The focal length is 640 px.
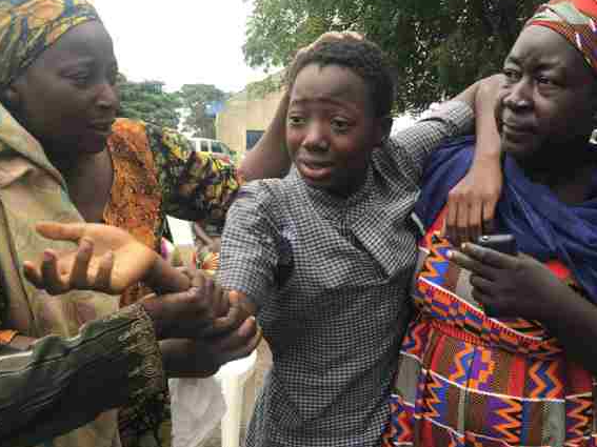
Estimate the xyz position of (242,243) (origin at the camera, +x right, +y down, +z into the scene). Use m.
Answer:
(-0.11, 0.04, 1.30)

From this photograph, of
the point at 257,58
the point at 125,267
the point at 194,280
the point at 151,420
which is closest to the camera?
the point at 125,267

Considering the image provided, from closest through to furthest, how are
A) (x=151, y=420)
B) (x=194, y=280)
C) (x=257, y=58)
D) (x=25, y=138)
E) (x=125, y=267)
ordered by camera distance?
(x=125, y=267)
(x=194, y=280)
(x=25, y=138)
(x=151, y=420)
(x=257, y=58)

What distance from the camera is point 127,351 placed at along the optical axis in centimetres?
105

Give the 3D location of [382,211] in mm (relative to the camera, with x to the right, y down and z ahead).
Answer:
(197, -27, 1482)

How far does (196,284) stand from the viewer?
3.68 ft

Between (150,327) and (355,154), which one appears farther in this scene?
(355,154)

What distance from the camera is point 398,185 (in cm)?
157

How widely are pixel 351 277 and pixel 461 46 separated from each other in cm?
628

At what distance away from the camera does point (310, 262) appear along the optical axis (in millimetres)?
1367

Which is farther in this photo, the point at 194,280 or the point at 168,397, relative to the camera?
the point at 168,397

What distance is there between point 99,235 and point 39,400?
0.26 metres

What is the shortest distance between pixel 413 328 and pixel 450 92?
6518 mm

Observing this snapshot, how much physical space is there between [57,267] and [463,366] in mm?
885

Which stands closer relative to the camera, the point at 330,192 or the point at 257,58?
the point at 330,192

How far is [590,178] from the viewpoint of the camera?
1525 mm

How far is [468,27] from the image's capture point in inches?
287

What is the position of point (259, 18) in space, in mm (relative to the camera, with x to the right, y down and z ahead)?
(-660, -3514, 11005)

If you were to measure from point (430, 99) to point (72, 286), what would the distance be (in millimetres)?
7562

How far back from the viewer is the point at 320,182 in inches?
57.0

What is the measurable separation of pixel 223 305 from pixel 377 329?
437 millimetres

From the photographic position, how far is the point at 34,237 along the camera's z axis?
133cm

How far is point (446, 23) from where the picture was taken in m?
7.53
